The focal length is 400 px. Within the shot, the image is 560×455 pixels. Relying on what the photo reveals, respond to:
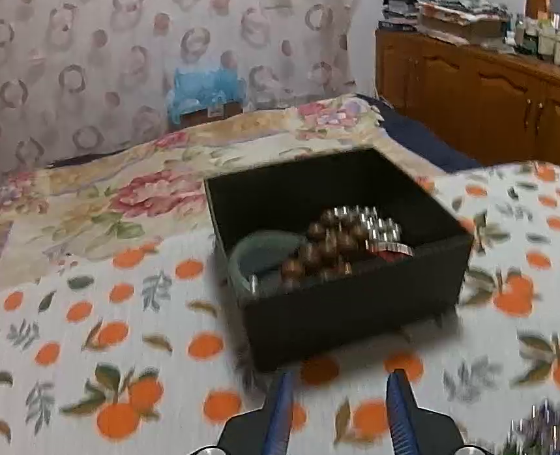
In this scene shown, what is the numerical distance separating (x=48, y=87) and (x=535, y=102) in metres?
2.12

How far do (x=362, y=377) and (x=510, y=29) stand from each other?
197.1 centimetres

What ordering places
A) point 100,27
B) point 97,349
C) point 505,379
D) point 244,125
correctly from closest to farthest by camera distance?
1. point 505,379
2. point 97,349
3. point 244,125
4. point 100,27

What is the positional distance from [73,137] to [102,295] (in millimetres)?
1891

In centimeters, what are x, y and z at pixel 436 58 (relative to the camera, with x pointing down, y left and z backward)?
(-82.6, -70.4, -168.9)

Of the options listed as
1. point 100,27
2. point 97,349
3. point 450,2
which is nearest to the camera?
point 97,349

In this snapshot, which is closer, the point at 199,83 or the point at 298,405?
the point at 298,405

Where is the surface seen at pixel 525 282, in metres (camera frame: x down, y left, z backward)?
(0.034, -0.168, -0.238)

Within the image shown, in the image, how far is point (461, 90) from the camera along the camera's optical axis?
158.8cm

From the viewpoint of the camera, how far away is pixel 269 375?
0.666 ft

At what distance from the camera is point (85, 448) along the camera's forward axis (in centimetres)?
17.1

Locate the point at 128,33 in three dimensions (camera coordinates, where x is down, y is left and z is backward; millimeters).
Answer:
(-951, 759, -1693)

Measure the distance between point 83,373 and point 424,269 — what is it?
20.8 centimetres

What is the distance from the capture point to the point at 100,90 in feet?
5.82

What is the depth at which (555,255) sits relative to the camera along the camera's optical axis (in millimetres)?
258

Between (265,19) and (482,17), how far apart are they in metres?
1.05

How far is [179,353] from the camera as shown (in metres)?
0.22

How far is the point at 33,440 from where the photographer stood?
0.17 meters

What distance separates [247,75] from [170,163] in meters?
1.01

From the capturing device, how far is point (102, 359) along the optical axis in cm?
22.2

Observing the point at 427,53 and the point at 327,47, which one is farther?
the point at 327,47

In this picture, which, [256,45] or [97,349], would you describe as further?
[256,45]

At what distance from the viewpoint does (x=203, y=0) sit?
1.74 m
